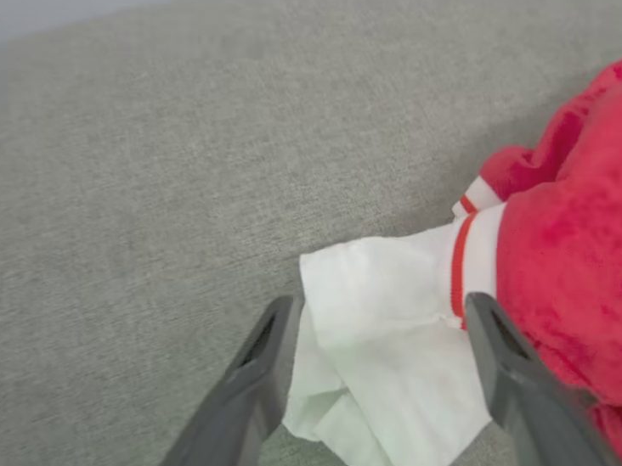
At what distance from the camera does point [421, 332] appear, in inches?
Depth: 5.7 inches.
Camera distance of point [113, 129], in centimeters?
Roughly 22.2 centimeters.
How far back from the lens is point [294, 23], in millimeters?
Approximately 247 millimeters.
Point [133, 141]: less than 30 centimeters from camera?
Yes
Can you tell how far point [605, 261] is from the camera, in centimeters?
Approximately 10.4 centimeters.
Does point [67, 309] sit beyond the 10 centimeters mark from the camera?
Yes
